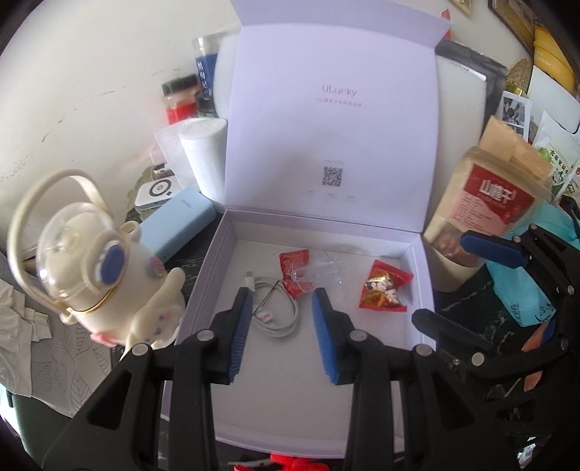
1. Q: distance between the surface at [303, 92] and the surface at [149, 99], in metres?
Approximately 0.297 metres.
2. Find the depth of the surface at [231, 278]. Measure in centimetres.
The surface at [231, 278] sits about 24.8 centimetres away.
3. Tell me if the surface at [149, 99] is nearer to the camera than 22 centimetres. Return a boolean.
False
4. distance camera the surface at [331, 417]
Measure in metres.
I'd estimate 0.154 metres.
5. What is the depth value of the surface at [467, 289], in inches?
Maybe 8.9 inches.
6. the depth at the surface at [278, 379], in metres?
0.182 metres.
